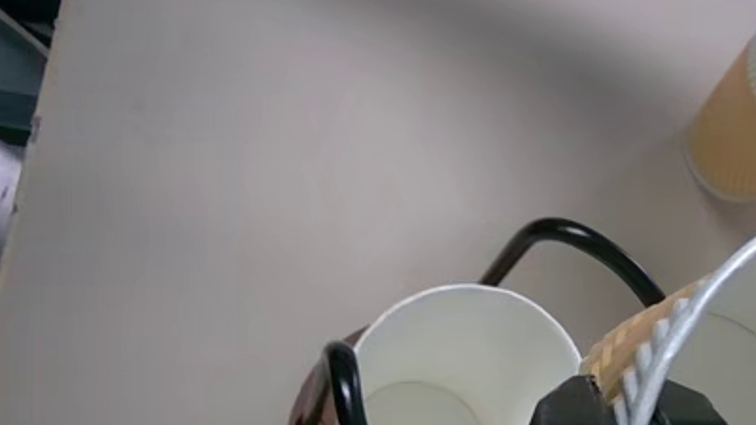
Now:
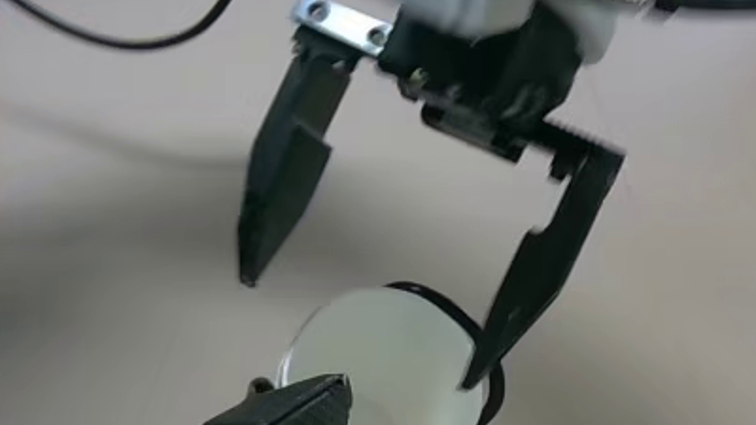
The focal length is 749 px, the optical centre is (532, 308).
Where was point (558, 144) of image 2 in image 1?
moved
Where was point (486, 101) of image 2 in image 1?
moved
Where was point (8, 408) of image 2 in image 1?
[43, 310]
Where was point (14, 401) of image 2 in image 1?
[51, 302]
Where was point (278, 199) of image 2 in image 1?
moved
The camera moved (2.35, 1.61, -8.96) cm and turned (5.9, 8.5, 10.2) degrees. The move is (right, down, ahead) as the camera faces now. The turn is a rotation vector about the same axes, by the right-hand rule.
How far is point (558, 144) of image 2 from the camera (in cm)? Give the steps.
Same point in image 1: it moved, so can't triangulate
Depth by eye ≈ 22.1 cm
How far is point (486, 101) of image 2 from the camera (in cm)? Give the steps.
Same point in image 1: it moved, so can't triangulate
Depth by eye ≈ 20.3 cm
